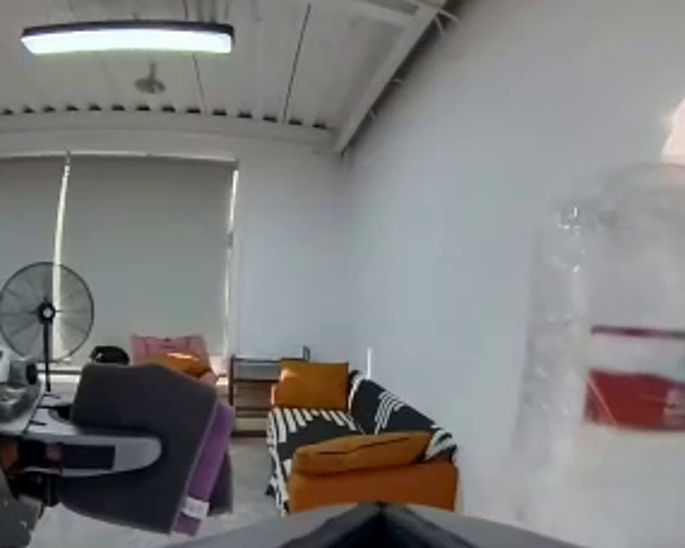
**Question:** At which pixel can you see any cloth, and how far away, in meters?
**Answer:** x=179, y=412, 0.272 m

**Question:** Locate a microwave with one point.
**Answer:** There isn't a microwave in this view.

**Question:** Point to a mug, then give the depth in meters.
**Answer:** I can't spot any mug.

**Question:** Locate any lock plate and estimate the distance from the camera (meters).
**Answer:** The camera can't see the lock plate from here.

